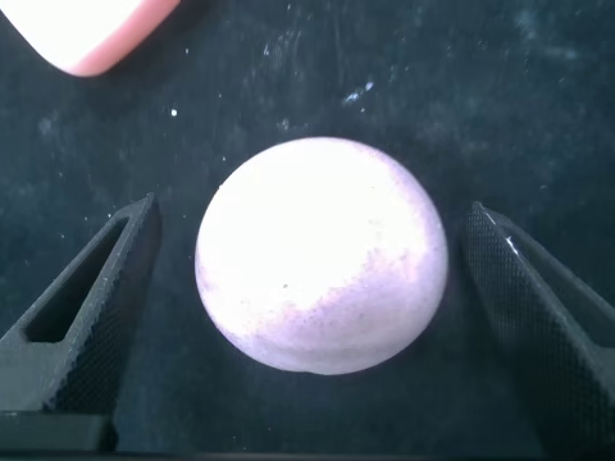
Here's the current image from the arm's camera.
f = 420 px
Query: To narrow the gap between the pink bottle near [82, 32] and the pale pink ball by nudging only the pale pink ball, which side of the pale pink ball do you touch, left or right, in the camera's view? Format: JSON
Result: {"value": "right"}
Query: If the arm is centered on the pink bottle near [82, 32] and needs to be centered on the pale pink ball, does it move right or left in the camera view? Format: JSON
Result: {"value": "right"}
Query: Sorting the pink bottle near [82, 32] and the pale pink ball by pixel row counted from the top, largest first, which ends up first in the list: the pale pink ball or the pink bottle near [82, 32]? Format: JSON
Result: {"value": "the pale pink ball"}
